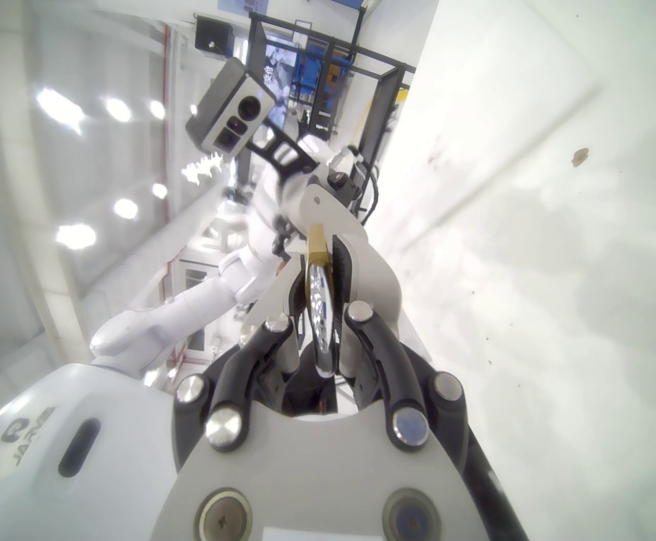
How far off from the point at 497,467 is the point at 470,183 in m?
0.284

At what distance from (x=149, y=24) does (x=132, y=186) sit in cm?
259.5

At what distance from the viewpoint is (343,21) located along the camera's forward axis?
148.38 inches

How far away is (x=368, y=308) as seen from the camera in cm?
9.4

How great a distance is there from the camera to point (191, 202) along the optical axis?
557.0 centimetres

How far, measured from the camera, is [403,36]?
2.301m

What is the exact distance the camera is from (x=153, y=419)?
34.4 centimetres

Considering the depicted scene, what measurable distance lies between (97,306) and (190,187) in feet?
9.604

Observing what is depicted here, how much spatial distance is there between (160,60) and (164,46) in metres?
0.253

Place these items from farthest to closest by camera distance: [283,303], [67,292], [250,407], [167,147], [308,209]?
[167,147] > [67,292] > [308,209] > [283,303] > [250,407]

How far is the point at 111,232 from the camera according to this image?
13.359ft

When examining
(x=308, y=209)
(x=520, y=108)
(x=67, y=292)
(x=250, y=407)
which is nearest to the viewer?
(x=250, y=407)

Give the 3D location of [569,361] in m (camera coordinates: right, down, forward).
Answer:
(0.174, 0.068, 0.158)

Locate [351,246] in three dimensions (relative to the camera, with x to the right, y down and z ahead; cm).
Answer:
(1.5, -0.8, 11.9)

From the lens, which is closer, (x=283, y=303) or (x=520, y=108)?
(x=283, y=303)

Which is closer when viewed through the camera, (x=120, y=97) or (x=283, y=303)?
(x=283, y=303)

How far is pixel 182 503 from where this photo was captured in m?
0.046

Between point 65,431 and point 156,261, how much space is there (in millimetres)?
5418

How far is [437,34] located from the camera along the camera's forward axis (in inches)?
16.12

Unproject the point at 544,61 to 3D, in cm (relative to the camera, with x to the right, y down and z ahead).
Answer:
(21.0, -19.0, 20.4)

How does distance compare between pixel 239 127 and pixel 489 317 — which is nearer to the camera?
pixel 239 127

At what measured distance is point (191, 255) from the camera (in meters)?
5.518

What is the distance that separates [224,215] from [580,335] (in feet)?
20.081
